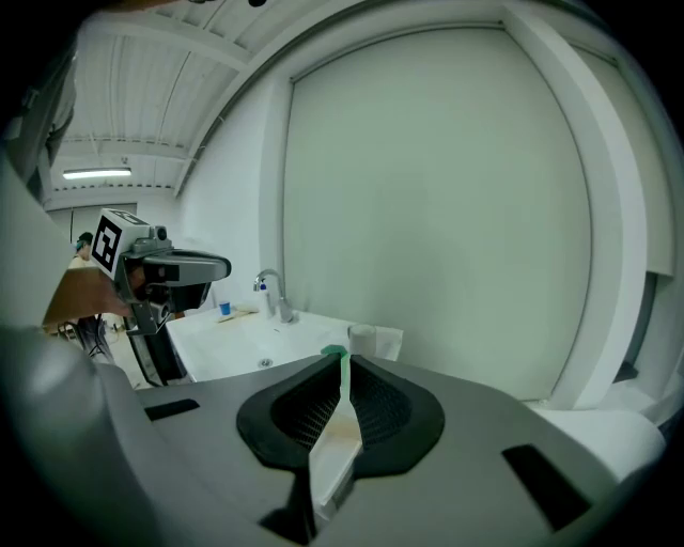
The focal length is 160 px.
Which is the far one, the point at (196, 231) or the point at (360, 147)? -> the point at (196, 231)
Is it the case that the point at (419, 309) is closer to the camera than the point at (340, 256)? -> yes
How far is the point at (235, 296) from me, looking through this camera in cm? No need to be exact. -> ~104 centimetres
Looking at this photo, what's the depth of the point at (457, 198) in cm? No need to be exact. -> ~47 centimetres
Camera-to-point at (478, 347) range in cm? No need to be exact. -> ~48 centimetres
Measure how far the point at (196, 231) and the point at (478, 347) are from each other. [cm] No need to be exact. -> ~261 centimetres
